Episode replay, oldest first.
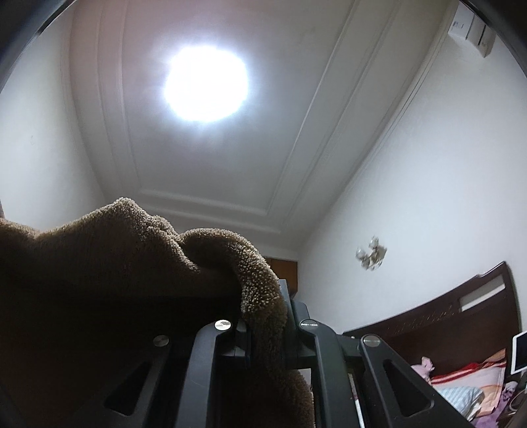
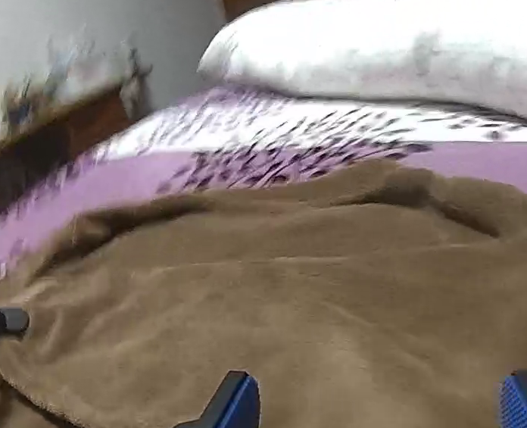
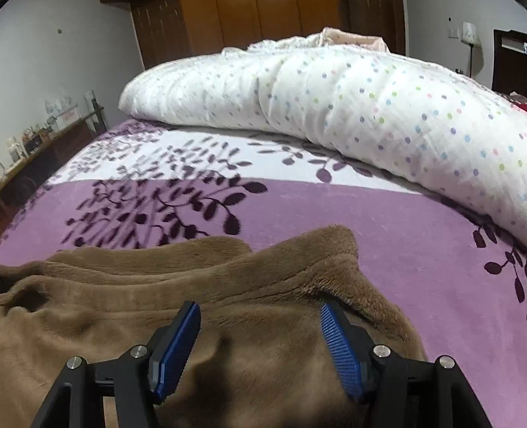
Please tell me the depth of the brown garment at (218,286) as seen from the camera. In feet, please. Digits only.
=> 0.5
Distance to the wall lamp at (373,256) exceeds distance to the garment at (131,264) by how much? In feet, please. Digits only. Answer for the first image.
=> 5.1
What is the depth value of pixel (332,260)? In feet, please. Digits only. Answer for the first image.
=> 7.8
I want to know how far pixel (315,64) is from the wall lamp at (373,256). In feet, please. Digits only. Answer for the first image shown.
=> 5.9
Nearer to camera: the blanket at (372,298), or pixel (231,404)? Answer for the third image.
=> pixel (231,404)
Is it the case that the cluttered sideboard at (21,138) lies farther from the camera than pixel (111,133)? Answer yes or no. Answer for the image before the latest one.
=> No.
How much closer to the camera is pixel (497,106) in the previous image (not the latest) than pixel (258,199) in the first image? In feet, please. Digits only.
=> 7.3
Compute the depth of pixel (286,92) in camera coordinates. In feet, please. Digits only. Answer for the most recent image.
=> 1.0
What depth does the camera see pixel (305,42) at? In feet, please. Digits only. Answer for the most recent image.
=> 2.1
